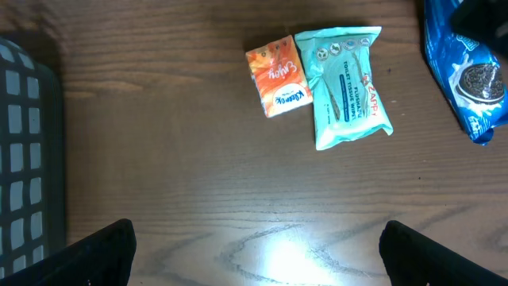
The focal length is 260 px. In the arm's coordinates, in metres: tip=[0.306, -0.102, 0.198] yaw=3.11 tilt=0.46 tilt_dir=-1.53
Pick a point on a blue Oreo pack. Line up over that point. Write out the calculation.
Blue Oreo pack: at (463, 63)
Spot straight below the gripper: (261, 173)
Gap right in the picture: about 0.203 m
Gap up in the picture: about 0.117 m
Picture right, in the arm's axes = (cos(yaw), sin(yaw)) = (cos(3.11), sin(3.11)) = (-1.000, 0.032)
Picture up, in the arm's axes = (-sin(yaw), cos(yaw)) = (-0.032, -1.000)
Move = gap right * picture right + gap up * picture up = 0.203 * (-1.000, 0.032) + 0.117 * (-0.032, -1.000) = (-0.207, -0.111) m
Goal = tip + move = (0.306, -0.102) + (-0.207, -0.111) = (0.099, -0.213) m
Distance to move = sqrt((-0.207)^2 + (-0.111)^2) = 0.235 m
Lined up already (within 0.02 m)? 0.235 >= 0.02, so no
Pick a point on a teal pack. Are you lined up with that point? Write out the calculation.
Teal pack: at (350, 114)
Spot straight below the gripper: (261, 173)
Gap right in the picture: about 0.088 m
Gap up in the picture: about 0.065 m
Picture right, in the arm's axes = (cos(yaw), sin(yaw)) = (cos(3.11), sin(3.11)) = (-1.000, 0.032)
Picture up, in the arm's axes = (-sin(yaw), cos(yaw)) = (-0.032, -1.000)
Move = gap right * picture right + gap up * picture up = 0.088 * (-1.000, 0.032) + 0.065 * (-0.032, -1.000) = (-0.090, -0.062) m
Goal = tip + move = (0.306, -0.102) + (-0.090, -0.062) = (0.216, -0.164) m
Distance to move = sqrt((-0.090)^2 + (-0.062)^2) = 0.109 m
Lined up (within 0.02 m)? 0.109 >= 0.02, so no
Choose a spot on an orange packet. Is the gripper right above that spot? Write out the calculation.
Orange packet: at (278, 74)
Spot straight below the gripper: (261, 173)
Gap right in the picture: about 0.017 m
Gap up in the picture: about 0.107 m
Picture right, in the arm's axes = (cos(yaw), sin(yaw)) = (cos(3.11), sin(3.11)) = (-1.000, 0.032)
Picture up, in the arm's axes = (-sin(yaw), cos(yaw)) = (-0.032, -1.000)
Move = gap right * picture right + gap up * picture up = 0.017 * (-1.000, 0.032) + 0.107 * (-0.032, -1.000) = (-0.020, -0.106) m
Goal = tip + move = (0.306, -0.102) + (-0.020, -0.106) = (0.286, -0.208) m
Distance to move = sqrt((-0.020)^2 + (-0.106)^2) = 0.108 m
Lined up (within 0.02 m)? 0.108 >= 0.02, so no
